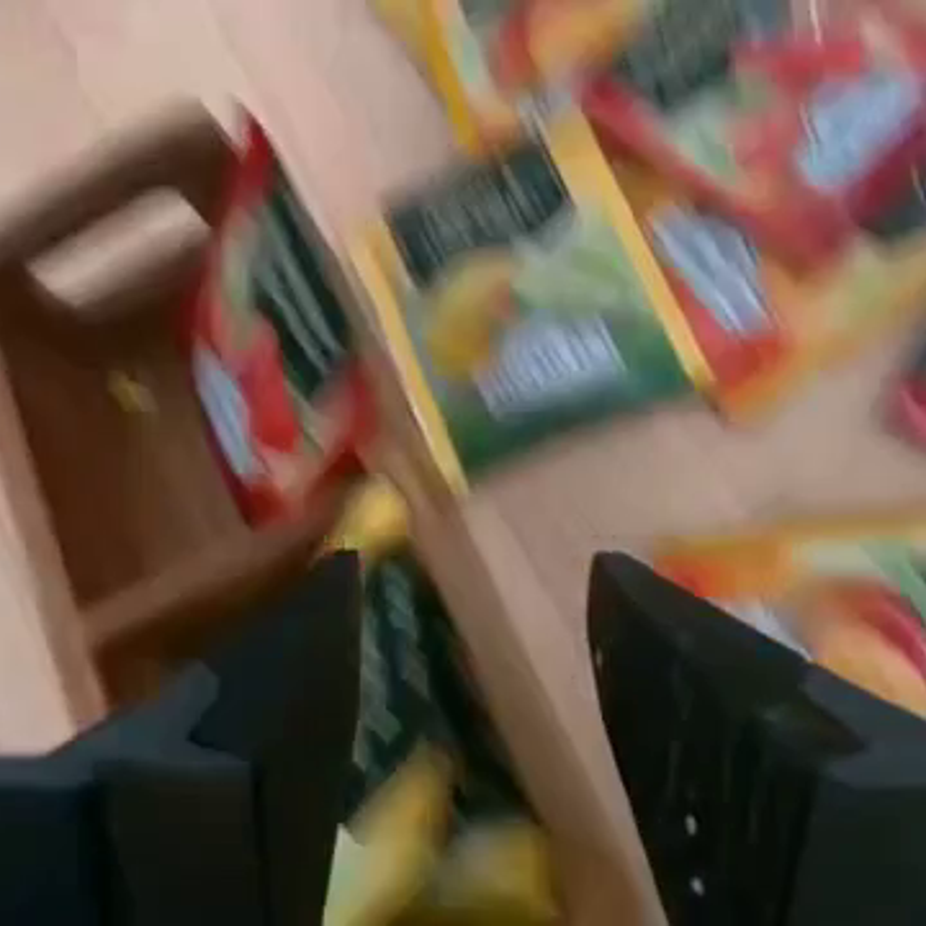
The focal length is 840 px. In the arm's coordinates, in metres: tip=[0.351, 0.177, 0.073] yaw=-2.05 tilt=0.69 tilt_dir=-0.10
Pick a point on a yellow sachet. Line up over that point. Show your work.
Yellow sachet: at (407, 824)
Going straight down, the gripper lands at: (560, 641)
Gap right in the picture ~ -0.021 m
Gap up in the picture ~ -0.032 m
Picture right, in the arm's axes = (cos(yaw), sin(yaw)) = (cos(-2.05), sin(-2.05)) = (-0.461, -0.887)
Picture up, in the arm's axes = (-sin(yaw), cos(yaw)) = (0.887, -0.461)
Move = gap right * picture right + gap up * picture up = -0.021 * (-0.461, -0.887) + (-0.032) * (0.887, -0.461) = (-0.019, 0.033) m
New position = tip + move = (0.351, 0.177) + (-0.019, 0.033) = (0.332, 0.210) m
Length of the move = sqrt((-0.019)**2 + 0.033**2) = 0.038 m
Lined up to begin with (within 0.02 m)? 0.038 >= 0.02, so no
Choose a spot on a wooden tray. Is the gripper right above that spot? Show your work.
Wooden tray: at (99, 490)
Going straight down, the gripper lands at: (560, 641)
Gap right in the picture ~ -0.098 m
Gap up in the picture ~ 0.033 m
Picture right, in the arm's axes = (cos(yaw), sin(yaw)) = (cos(-2.05), sin(-2.05)) = (-0.461, -0.887)
Picture up, in the arm's axes = (-sin(yaw), cos(yaw)) = (0.887, -0.461)
Move = gap right * picture right + gap up * picture up = -0.098 * (-0.461, -0.887) + 0.033 * (0.887, -0.461) = (0.074, 0.072) m
New position = tip + move = (0.351, 0.177) + (0.074, 0.072) = (0.425, 0.249) m
Length of the move = sqrt(0.074**2 + 0.072**2) = 0.103 m
Lined up (within 0.02 m)? 0.103 >= 0.02, so no
